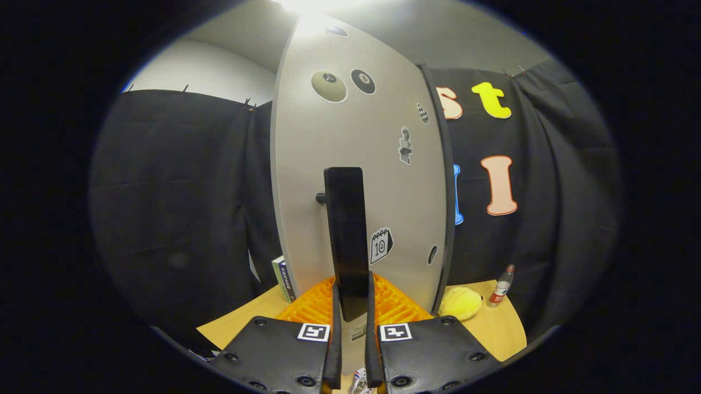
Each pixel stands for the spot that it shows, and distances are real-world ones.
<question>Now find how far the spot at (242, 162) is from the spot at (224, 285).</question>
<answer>Roughly 0.905 m.</answer>
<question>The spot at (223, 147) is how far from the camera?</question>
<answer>Roughly 0.941 m.</answer>
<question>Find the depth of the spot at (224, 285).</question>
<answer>Roughly 0.777 m.</answer>
